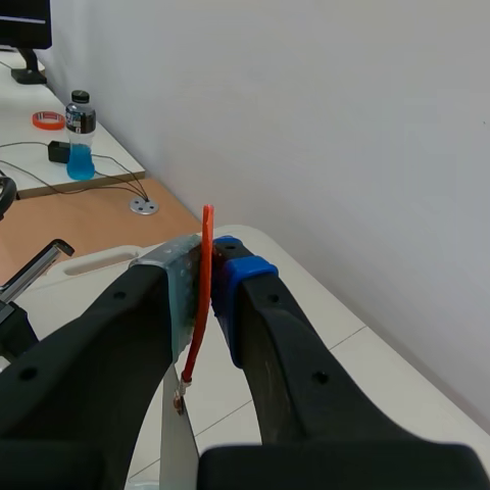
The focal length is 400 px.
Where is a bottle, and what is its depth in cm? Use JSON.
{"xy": [81, 114], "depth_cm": 93.3}
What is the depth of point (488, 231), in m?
0.538
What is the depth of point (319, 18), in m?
0.640
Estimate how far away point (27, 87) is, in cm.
138.2
